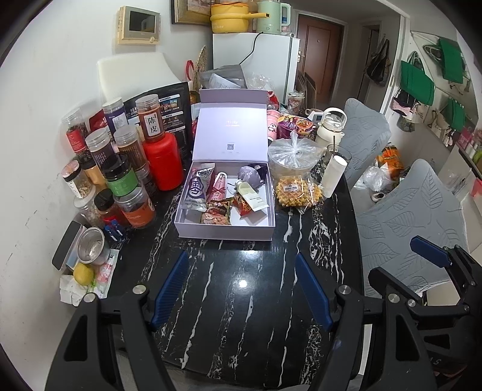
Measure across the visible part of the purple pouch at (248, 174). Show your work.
Actual size ≈ 7.7 cm
Endpoints: (239, 169), (262, 184)
Size in pixels = √((262 - 239)² + (184 - 169)²) = 27 px
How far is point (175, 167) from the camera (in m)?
0.486
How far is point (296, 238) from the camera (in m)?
0.429
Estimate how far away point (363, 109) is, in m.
0.685
